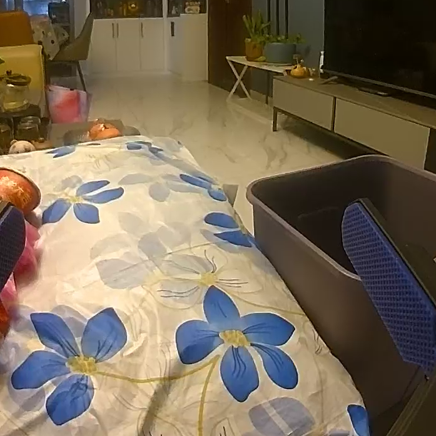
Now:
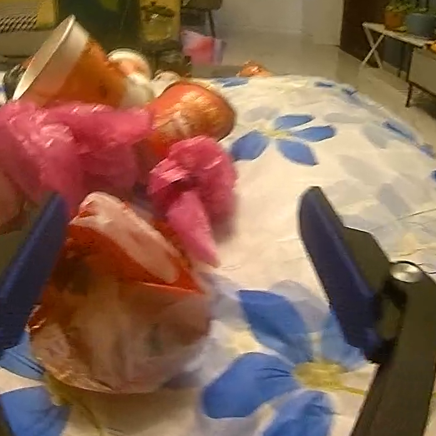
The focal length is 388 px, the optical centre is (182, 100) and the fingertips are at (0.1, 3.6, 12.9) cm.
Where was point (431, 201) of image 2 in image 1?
[190, 241]
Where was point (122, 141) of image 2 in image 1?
out of view
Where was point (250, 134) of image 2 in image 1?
[57, 201]
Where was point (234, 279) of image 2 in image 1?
[31, 306]
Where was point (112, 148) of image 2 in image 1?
out of view
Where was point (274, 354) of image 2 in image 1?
[53, 351]
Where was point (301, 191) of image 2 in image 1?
[82, 244]
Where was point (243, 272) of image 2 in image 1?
[39, 301]
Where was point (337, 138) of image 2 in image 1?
[123, 198]
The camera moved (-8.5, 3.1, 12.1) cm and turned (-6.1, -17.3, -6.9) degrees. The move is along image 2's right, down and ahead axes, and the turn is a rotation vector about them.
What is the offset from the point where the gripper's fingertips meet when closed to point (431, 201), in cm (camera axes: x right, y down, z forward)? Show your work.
Same point in image 1: (190, 241)
Lens distortion: too large to triangulate
Estimated depth ≈ 24.1 cm
Right of the camera ≈ 18.8 cm
Down from the camera ≈ 7.6 cm
From the fingertips = (right, down, depth) - fingertips = (18.8, 7.6, 24.1) - (0.1, 3.6, 12.9) = (18.7, 4.0, 11.2) cm
Would closing now pinch that exact spot? no
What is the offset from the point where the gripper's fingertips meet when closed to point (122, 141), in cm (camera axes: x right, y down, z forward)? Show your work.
Same point in image 1: out of view, so can't triangulate
Estimated depth ≈ 21.4 cm
Right of the camera = (x - centre x) · depth / focal length = (122 - 182) · 21.4 / 388 = -3.3 cm
Down from the camera = (y - centre y) · depth / focal length = (141 - 100) · 21.4 / 388 = 2.3 cm
From the fingertips = (right, down, depth) - fingertips = (-3.3, 2.3, 21.4) - (0.1, 3.6, 12.9) = (-3.4, -1.3, 8.5) cm
Would closing now pinch that exact spot? no
